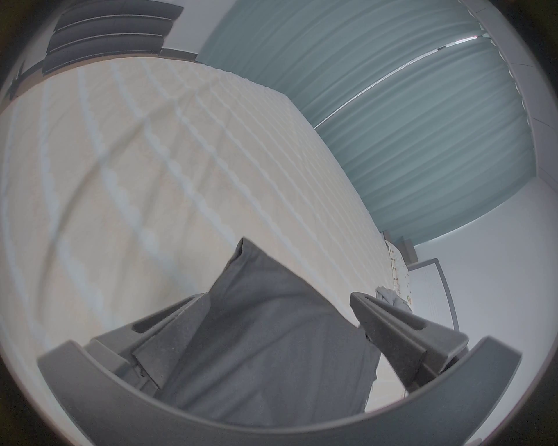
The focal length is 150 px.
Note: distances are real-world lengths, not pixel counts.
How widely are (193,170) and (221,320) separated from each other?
0.621 feet

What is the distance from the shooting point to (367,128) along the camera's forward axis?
1009 mm

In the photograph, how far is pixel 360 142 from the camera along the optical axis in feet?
3.608

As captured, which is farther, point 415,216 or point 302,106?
point 415,216

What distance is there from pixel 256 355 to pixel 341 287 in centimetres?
26.6

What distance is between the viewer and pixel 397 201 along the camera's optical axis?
1.239 m

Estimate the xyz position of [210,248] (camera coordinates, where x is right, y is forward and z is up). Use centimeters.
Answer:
(-7.9, 16.4, -3.0)

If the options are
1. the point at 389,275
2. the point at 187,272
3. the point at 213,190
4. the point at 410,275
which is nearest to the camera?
the point at 187,272

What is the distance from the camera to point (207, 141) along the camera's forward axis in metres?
0.221

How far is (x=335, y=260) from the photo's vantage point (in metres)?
0.365

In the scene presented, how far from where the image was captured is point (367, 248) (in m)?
0.657

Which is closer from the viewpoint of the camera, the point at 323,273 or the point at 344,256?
the point at 323,273

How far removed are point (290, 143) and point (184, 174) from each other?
1.293ft

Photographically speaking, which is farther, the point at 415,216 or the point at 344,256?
the point at 415,216

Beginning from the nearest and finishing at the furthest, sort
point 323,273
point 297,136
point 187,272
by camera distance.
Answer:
point 187,272 < point 323,273 < point 297,136

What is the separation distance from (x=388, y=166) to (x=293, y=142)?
3.688 feet

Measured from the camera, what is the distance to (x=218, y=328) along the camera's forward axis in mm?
127

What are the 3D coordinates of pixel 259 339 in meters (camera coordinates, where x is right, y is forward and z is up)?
(-0.022, 0.148, -0.136)

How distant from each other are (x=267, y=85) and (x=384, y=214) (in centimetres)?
169.1

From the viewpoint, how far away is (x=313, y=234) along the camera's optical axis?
0.335 metres

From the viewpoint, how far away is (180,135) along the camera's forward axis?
186 millimetres

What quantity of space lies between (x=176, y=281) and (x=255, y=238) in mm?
119

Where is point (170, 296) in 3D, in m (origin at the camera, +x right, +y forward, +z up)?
(-0.103, 0.115, -0.070)
